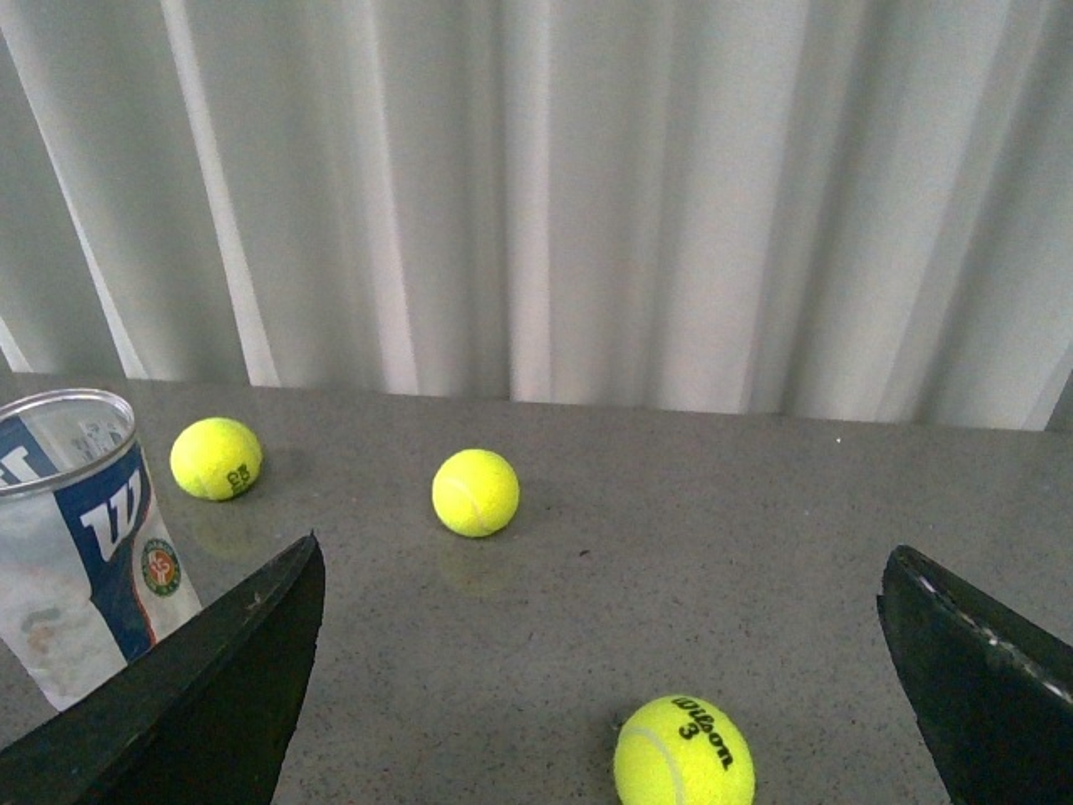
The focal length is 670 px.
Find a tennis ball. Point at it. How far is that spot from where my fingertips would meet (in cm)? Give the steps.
Where the fingertips would meet: pixel (589, 560), depth ~ 10.0 cm
Tennis ball: pixel (679, 753), depth ~ 30.9 cm
Ahead = object depth - fingertip depth = 30.9 - 10.0 = 20.9 cm
Right of the fingertips ~ 5.9 cm
Down from the fingertips ~ 13.7 cm
Total distance = sqrt(ahead**2 + right**2 + down**2) = sqrt(20.9**2 + 5.9**2 + 13.7**2) = 25.7 cm
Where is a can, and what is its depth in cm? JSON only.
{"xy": [94, 582], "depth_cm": 27.4}
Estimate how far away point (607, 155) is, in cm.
60.0
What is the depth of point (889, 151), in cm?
58.1
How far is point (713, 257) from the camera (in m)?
0.63
